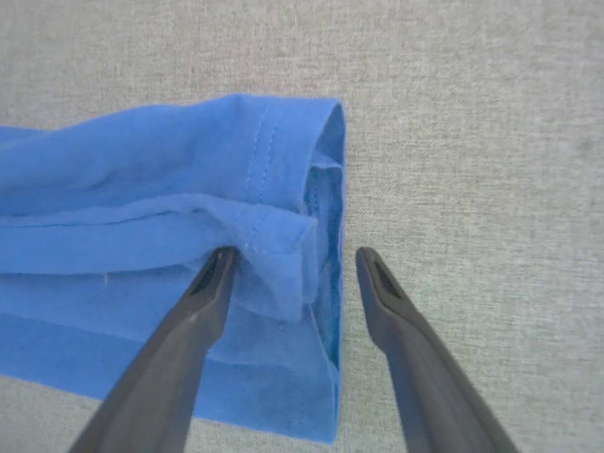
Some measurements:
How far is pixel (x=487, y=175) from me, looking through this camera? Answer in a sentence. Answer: The depth at pixel (x=487, y=175) is 11.2cm.
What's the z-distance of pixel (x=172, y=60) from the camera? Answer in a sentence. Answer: In camera coordinates, pixel (x=172, y=60) has a depth of 12.7cm.
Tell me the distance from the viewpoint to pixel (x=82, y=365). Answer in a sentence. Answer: By my estimate, pixel (x=82, y=365) is 13.3cm from the camera.
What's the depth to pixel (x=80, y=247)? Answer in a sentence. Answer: Looking through the camera, pixel (x=80, y=247) is about 11.1cm away.
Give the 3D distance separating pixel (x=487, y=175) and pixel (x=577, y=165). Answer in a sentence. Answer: The estimated distance from pixel (x=577, y=165) to pixel (x=487, y=175) is 3.0cm.
